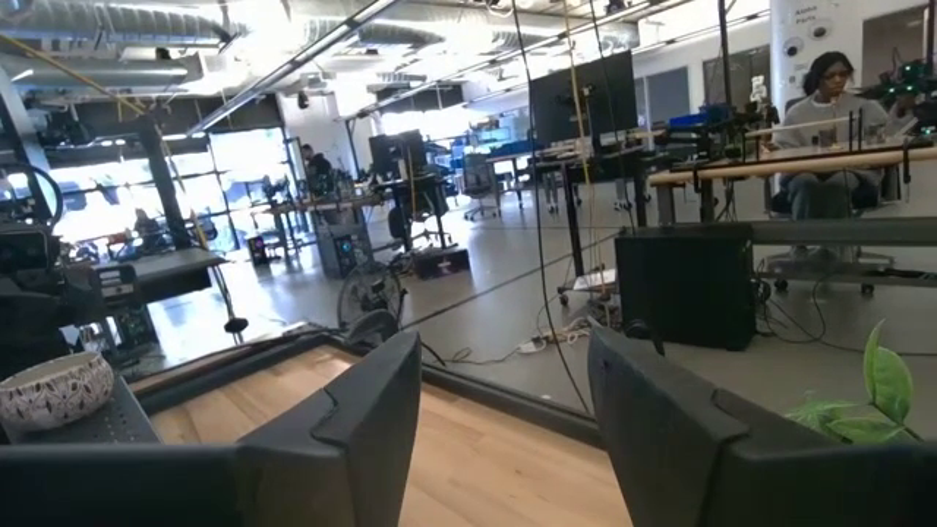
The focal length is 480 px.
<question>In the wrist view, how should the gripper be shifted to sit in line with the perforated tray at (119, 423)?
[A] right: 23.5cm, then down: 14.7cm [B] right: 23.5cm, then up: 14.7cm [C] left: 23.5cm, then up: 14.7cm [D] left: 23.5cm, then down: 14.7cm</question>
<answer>[D] left: 23.5cm, then down: 14.7cm</answer>
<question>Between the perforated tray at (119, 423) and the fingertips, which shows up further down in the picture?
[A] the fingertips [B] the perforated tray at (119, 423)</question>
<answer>[B] the perforated tray at (119, 423)</answer>
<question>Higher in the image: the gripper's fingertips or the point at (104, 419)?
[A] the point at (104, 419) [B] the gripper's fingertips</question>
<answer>[B] the gripper's fingertips</answer>
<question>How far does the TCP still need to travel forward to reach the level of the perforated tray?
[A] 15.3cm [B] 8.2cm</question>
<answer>[A] 15.3cm</answer>
